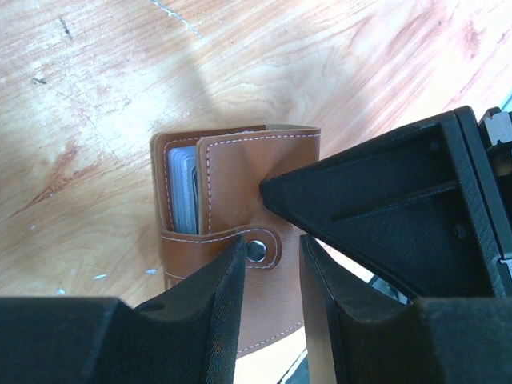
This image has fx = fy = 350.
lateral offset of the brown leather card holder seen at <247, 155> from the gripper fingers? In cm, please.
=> 1.1 centimetres to the left
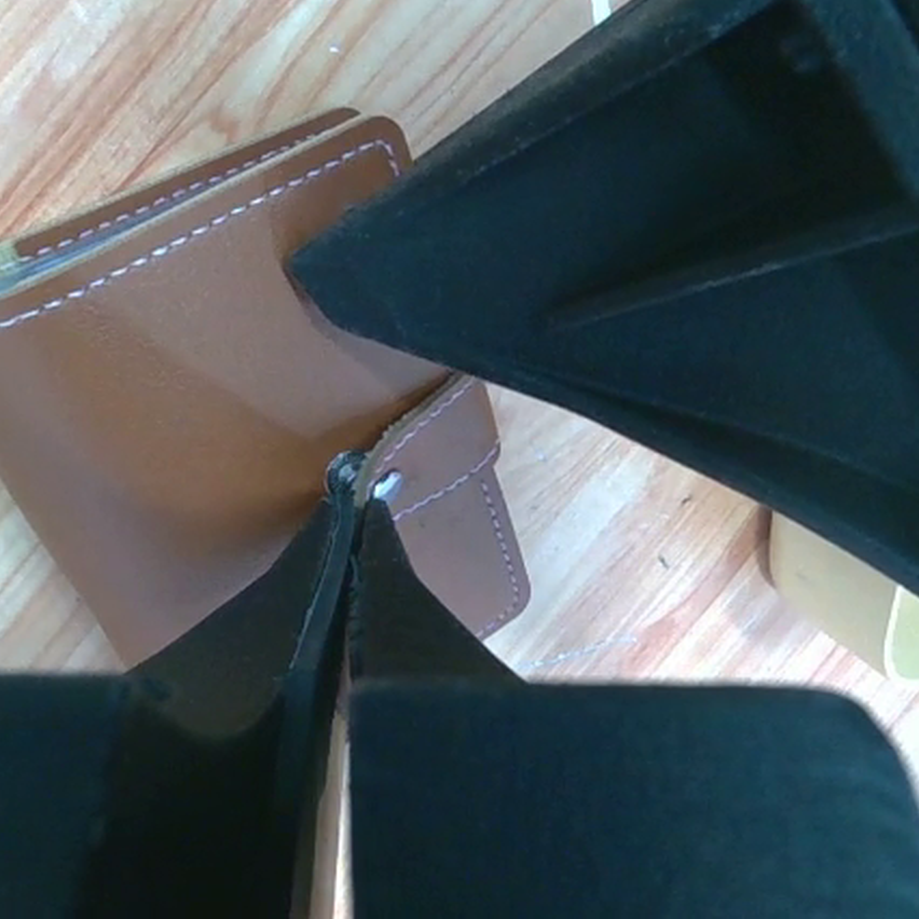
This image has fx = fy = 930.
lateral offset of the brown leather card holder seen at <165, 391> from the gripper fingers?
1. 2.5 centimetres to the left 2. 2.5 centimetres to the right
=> 1. 2.5 centimetres to the left
